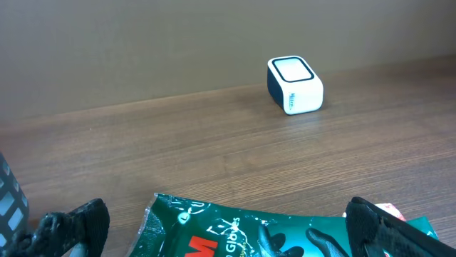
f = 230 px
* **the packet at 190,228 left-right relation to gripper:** Left
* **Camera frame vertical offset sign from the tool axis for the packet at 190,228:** Down
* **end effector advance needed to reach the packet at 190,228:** 4.3 inches
